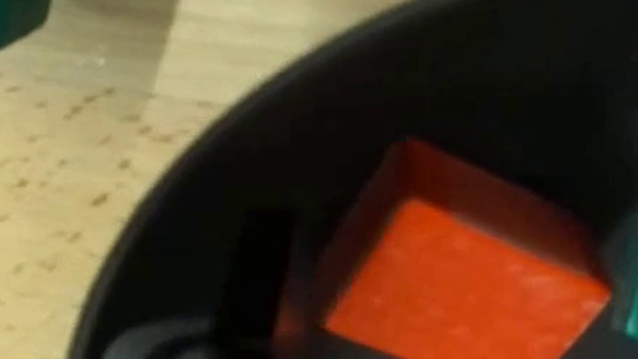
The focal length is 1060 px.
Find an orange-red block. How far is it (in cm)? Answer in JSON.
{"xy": [459, 262], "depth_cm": 15.1}
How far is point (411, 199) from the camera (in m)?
0.147
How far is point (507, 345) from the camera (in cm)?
15.8
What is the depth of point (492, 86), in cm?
16.2
